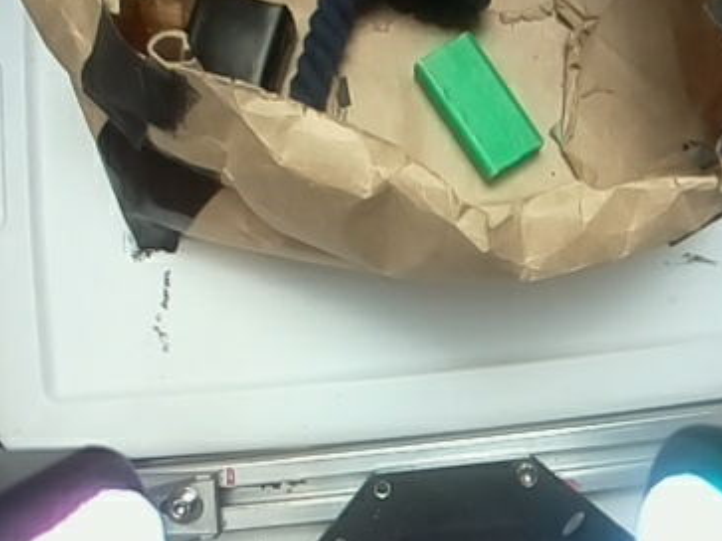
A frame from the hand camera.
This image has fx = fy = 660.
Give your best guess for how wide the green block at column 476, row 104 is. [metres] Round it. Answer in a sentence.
Width-wise, the green block at column 476, row 104 comes in at 0.03 metres.

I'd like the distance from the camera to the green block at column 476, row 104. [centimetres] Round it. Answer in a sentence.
From the viewpoint of this photo, the green block at column 476, row 104 is 29 centimetres away.

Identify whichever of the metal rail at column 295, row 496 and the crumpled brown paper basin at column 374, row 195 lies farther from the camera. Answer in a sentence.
Between the metal rail at column 295, row 496 and the crumpled brown paper basin at column 374, row 195, the one lying at greater depth is the metal rail.

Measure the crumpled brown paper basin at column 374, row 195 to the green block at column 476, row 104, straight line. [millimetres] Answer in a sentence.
The real-world distance between the crumpled brown paper basin at column 374, row 195 and the green block at column 476, row 104 is approximately 125 millimetres.

